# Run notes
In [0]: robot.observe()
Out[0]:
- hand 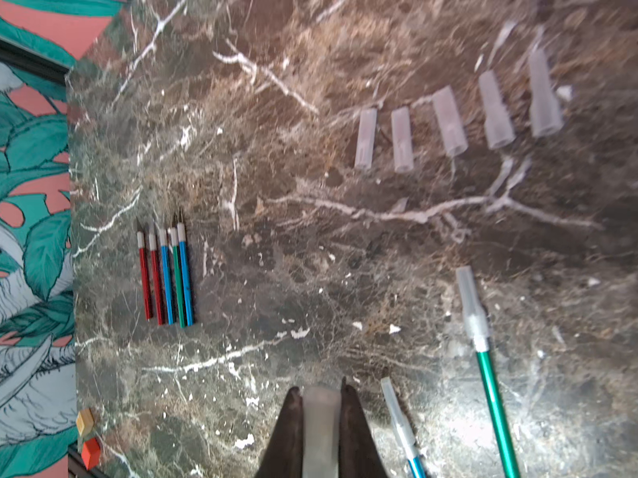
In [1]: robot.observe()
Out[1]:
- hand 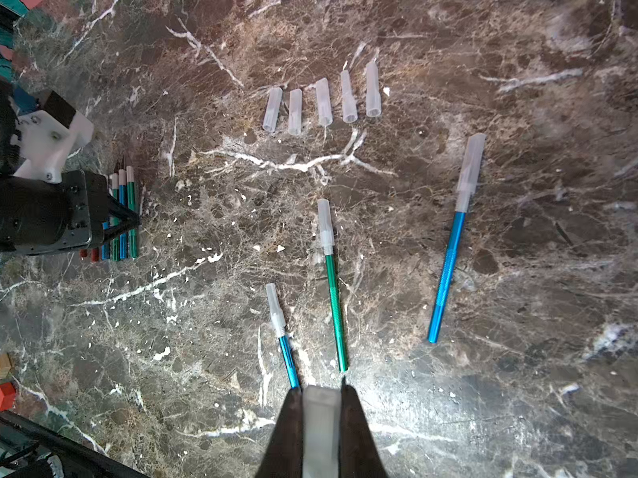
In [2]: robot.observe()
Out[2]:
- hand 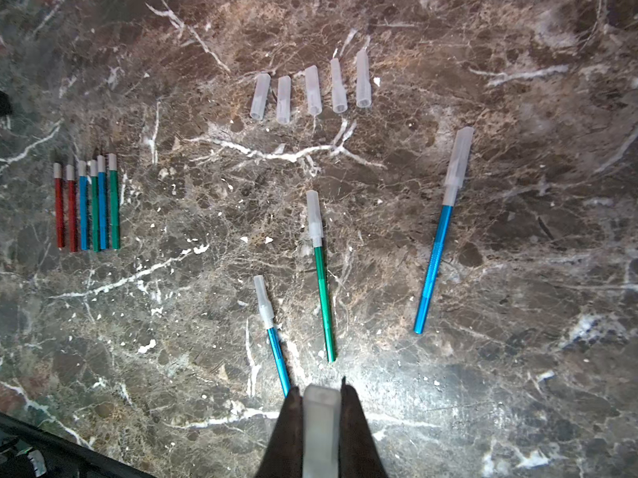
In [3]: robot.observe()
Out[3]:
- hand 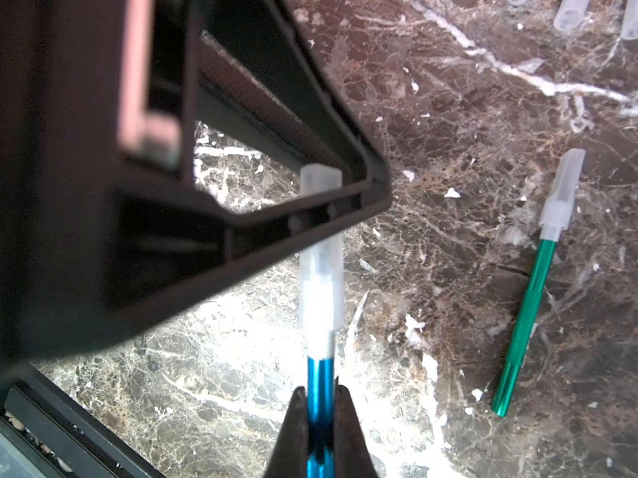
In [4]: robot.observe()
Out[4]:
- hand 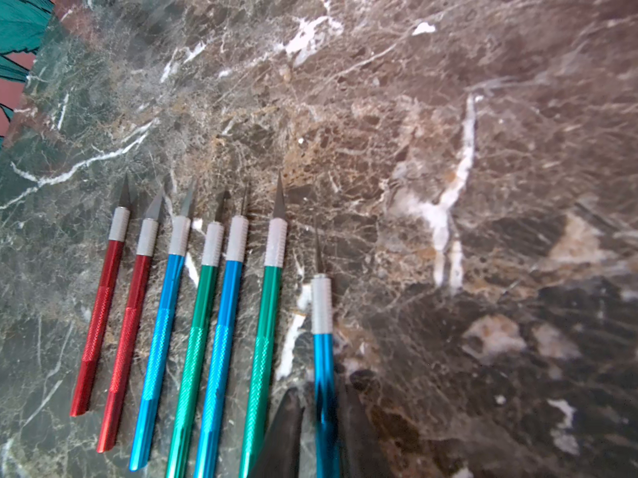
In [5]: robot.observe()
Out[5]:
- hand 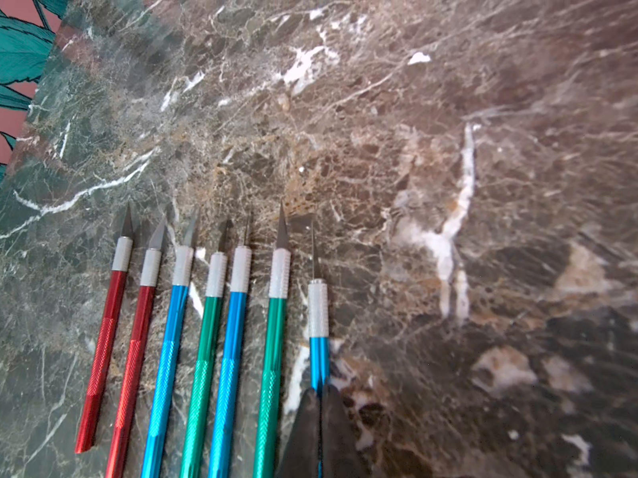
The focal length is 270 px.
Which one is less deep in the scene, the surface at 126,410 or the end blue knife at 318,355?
the end blue knife at 318,355
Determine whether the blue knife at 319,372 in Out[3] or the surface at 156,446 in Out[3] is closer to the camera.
the blue knife at 319,372 in Out[3]
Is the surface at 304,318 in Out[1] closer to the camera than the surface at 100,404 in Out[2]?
yep
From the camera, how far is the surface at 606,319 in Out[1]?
170mm
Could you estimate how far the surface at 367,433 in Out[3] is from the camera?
167mm
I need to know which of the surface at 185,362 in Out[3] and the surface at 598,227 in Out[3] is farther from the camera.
the surface at 185,362 in Out[3]
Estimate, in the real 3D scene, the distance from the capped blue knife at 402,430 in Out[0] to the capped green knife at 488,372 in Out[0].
70mm
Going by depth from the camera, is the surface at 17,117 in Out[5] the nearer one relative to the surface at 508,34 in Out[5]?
nope
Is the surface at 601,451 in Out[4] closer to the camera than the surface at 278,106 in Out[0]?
yep
